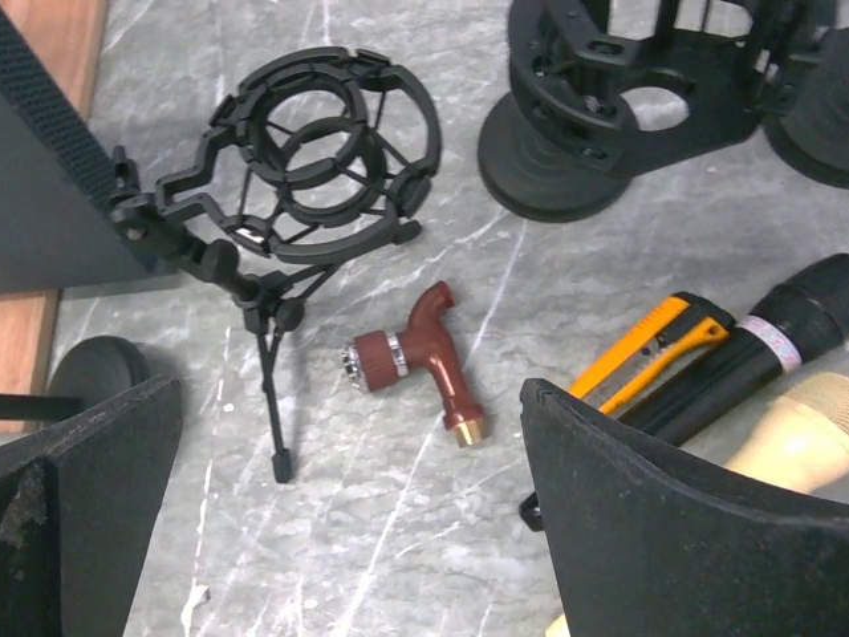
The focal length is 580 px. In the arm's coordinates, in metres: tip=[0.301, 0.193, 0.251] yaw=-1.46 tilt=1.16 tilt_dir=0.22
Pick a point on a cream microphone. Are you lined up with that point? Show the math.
Cream microphone: at (825, 421)
Spot straight below the gripper: (456, 443)
Gap right in the image ~ 0.193 m
Gap up in the image ~ 0.005 m
Image right, in the arm's axes = (cos(yaw), sin(yaw)) = (cos(-1.46), sin(-1.46)) = (0.111, -0.994)
Image up, in the arm's axes = (-sin(yaw), cos(yaw)) = (0.994, 0.111)
Move = gap right * image right + gap up * image up = 0.193 * (0.111, -0.994) + 0.005 * (0.994, 0.111) = (0.026, -0.191) m
Target = tip + move = (0.301, 0.193) + (0.026, -0.191) = (0.327, 0.002) m
Distance to move = sqrt(0.026**2 + (-0.191)**2) = 0.193 m
Lined up (within 0.02 m)? 0.193 >= 0.02, so no
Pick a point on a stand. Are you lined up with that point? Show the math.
Stand: at (104, 365)
Spot straight below the gripper: (456, 443)
Gap right in the image ~ -0.243 m
Gap up in the image ~ 0.056 m
Image right, in the arm's axes = (cos(yaw), sin(yaw)) = (cos(-1.46), sin(-1.46)) = (0.111, -0.994)
Image up, in the arm's axes = (-sin(yaw), cos(yaw)) = (0.994, 0.111)
Move = gap right * image right + gap up * image up = -0.243 * (0.111, -0.994) + 0.056 * (0.994, 0.111) = (0.029, 0.248) m
Target = tip + move = (0.301, 0.193) + (0.029, 0.248) = (0.330, 0.441) m
Distance to move = sqrt(0.029**2 + 0.248**2) = 0.250 m
Lined up (within 0.02 m)? 0.250 >= 0.02, so no
